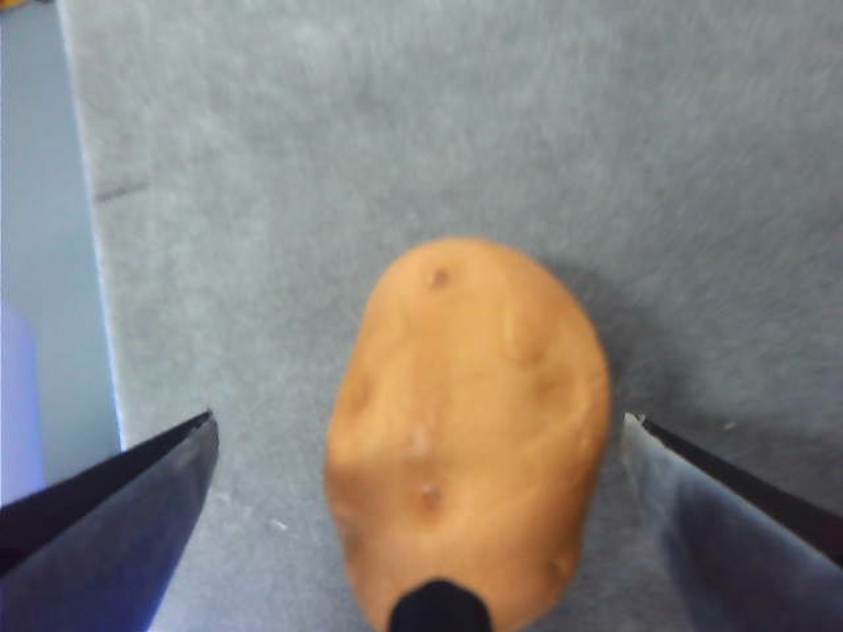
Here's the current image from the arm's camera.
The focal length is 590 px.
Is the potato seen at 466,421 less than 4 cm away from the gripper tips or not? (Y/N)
Y
